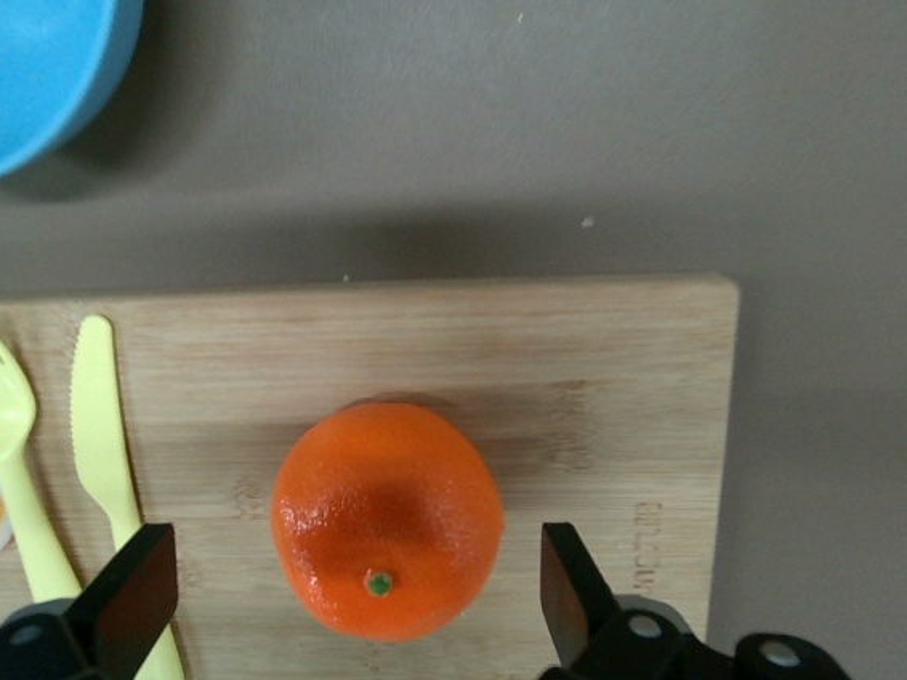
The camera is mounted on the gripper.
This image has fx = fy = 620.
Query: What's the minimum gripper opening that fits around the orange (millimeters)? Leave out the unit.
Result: 72
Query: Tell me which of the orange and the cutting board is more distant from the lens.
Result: cutting board
